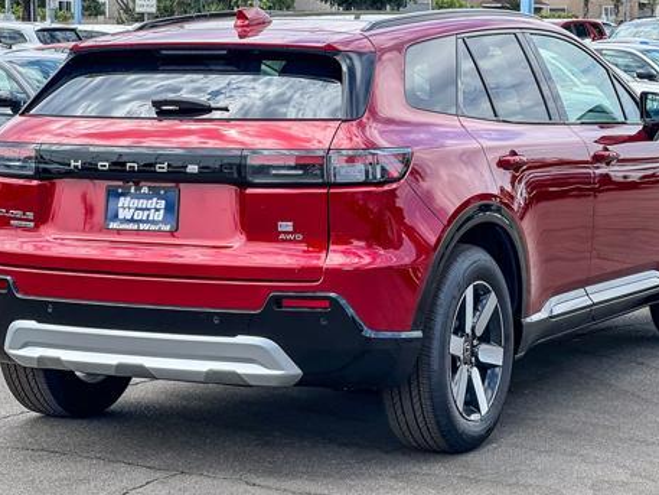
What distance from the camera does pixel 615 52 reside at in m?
24.7

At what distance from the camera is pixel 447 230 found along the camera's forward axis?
6.13 metres

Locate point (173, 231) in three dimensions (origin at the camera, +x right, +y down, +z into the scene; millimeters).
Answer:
(-559, -57, 5996)

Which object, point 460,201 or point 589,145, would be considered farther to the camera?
point 589,145

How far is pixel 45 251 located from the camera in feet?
20.3

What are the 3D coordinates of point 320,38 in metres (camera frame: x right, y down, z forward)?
(-0.03, -0.78, 6.20)

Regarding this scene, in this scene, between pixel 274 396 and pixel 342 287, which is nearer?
pixel 342 287

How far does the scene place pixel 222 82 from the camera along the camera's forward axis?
6180mm

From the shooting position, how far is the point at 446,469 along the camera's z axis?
6194 mm

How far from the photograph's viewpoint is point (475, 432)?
6391 millimetres

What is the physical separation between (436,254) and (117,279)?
45.4 inches

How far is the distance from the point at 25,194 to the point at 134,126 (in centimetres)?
52

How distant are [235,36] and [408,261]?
1.12 meters

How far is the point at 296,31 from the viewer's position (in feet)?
20.9

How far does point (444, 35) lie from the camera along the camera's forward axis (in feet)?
22.2

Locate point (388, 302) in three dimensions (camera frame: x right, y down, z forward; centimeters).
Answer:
(21, 19, 586)

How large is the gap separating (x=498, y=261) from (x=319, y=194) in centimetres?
125

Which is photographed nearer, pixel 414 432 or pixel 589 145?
pixel 414 432

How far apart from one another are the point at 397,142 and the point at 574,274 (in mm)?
1637

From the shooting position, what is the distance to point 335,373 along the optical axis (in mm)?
5907

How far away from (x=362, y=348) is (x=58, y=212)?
128cm
